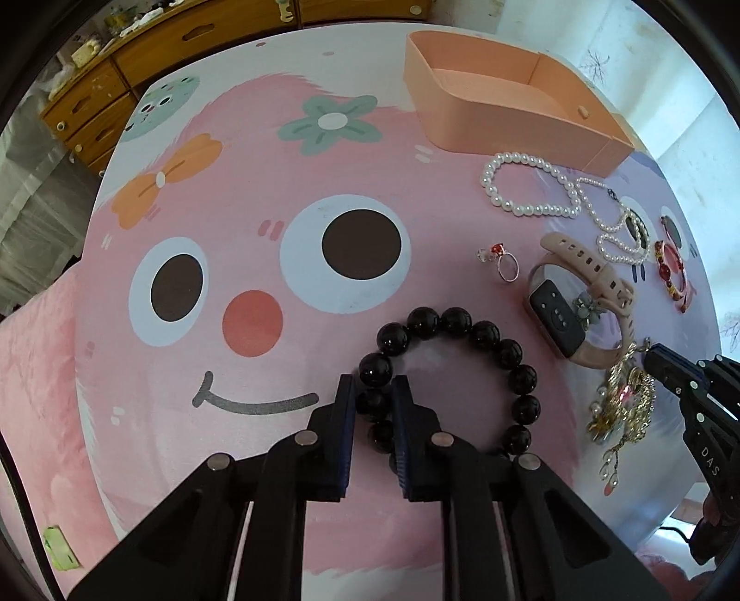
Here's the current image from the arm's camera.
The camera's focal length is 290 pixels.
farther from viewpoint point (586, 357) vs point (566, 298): Point (566, 298)
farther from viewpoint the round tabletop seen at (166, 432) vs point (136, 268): Point (136, 268)
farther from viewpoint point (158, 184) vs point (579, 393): Point (158, 184)
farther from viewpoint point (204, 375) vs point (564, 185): Point (564, 185)
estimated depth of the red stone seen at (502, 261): 14.5 cm
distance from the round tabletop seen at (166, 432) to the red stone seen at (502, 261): 21.4 cm
